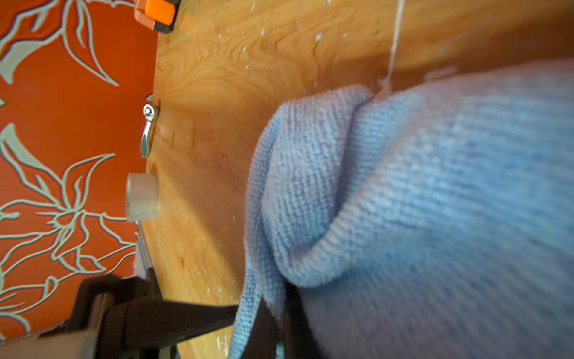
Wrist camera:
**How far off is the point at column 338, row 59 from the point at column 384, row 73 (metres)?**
That's roughly 0.029 metres.

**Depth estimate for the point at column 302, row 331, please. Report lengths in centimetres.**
Roughly 6.5 centimetres from the viewpoint.

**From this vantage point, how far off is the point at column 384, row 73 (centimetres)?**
Estimated at 9.4 centimetres.

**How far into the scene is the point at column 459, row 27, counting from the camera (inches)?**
It's 2.9 inches away.

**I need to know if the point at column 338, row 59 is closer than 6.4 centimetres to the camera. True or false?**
False

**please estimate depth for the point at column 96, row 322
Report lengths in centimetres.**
Approximately 9.4 centimetres.

